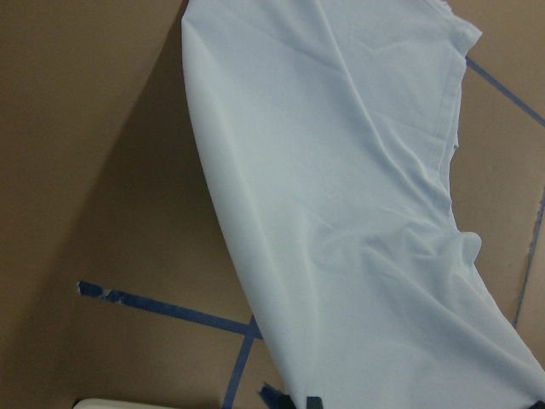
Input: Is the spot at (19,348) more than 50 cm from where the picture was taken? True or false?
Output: False.
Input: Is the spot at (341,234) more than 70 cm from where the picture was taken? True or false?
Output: False.
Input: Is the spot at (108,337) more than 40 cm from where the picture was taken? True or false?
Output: False.
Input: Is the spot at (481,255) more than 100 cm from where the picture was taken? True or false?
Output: False.
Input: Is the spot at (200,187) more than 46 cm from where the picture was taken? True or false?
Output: False.
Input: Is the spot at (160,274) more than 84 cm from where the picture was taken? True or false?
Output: False.
